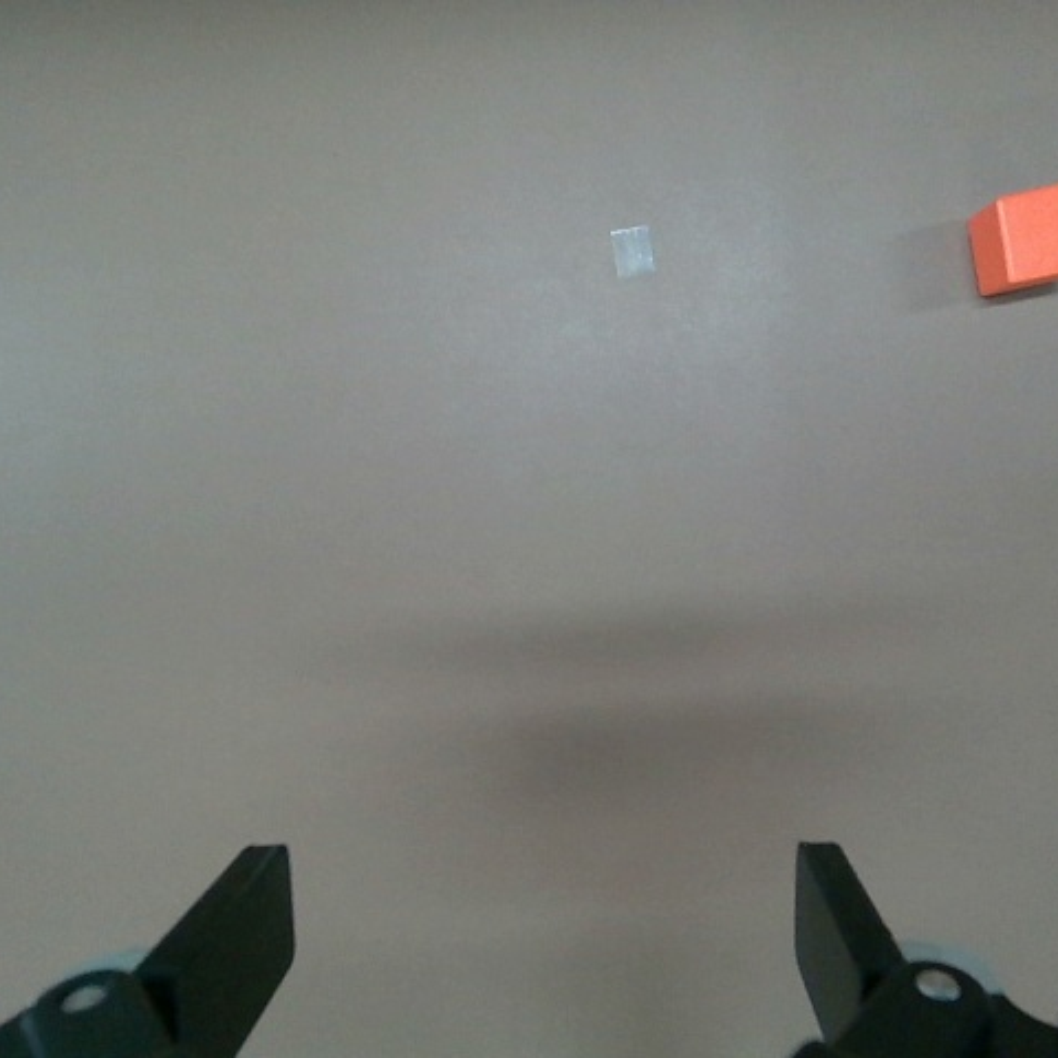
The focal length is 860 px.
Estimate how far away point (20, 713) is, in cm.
61.2
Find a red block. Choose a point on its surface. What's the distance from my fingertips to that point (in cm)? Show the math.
Where the fingertips would meet: at (546, 861), depth ≈ 16.4 cm
Red block: at (1030, 236), depth ≈ 48.1 cm
Ahead = object depth - fingertip depth = 48.1 - 16.4 = 31.7 cm
Right of the fingertips ≈ 25.4 cm
Down from the fingertips ≈ -23.3 cm
Total distance = sqrt(ahead^2 + right^2 + down^2) = sqrt(31.7^2 + 25.4^2 + (-23.3)^2) = 46.8 cm
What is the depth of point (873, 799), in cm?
57.4
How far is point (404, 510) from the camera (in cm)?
57.4
